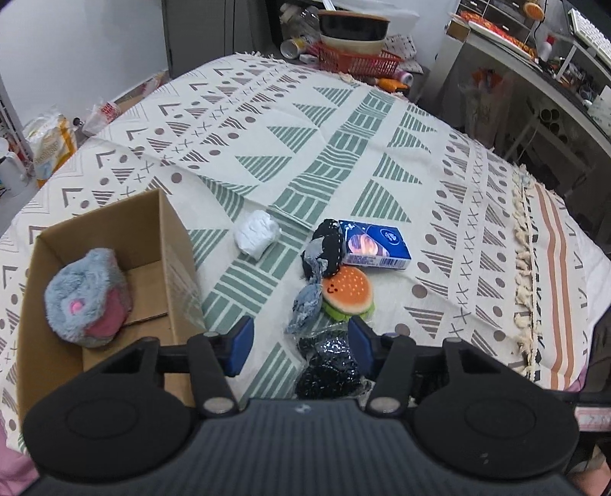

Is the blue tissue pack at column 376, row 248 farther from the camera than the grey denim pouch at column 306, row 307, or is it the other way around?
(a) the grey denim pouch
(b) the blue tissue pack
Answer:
(b)
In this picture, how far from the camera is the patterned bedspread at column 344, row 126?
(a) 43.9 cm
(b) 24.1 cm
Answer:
(a)
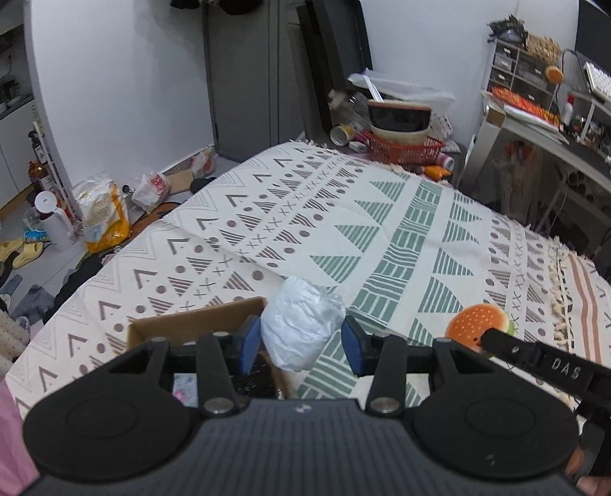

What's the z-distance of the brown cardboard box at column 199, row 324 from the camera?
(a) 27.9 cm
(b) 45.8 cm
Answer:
(a)
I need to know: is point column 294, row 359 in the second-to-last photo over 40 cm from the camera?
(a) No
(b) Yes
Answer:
(a)
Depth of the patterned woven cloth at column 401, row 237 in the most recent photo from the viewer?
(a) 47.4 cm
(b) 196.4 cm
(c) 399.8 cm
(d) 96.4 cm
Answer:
(a)
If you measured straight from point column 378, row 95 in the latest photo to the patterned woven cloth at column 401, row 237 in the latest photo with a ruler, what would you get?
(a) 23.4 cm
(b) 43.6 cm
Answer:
(b)
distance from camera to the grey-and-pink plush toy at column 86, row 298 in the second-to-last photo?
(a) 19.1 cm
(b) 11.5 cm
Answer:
(a)
